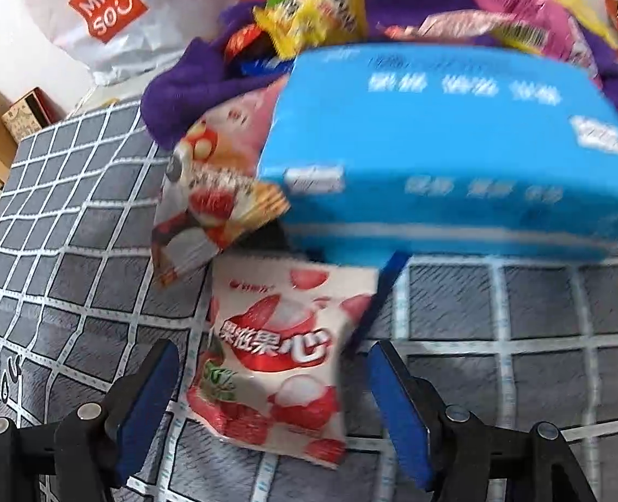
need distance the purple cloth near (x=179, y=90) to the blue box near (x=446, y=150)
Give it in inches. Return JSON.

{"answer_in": 6.6}

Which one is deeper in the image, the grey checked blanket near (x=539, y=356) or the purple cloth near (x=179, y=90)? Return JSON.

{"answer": "purple cloth"}

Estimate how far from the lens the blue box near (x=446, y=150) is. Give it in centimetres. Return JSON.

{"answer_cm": 9.6}

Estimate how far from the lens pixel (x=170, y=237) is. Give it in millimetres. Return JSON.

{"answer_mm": 125}

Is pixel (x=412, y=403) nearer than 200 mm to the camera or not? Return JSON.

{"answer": true}

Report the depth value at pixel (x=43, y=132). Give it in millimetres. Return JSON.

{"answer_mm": 284}

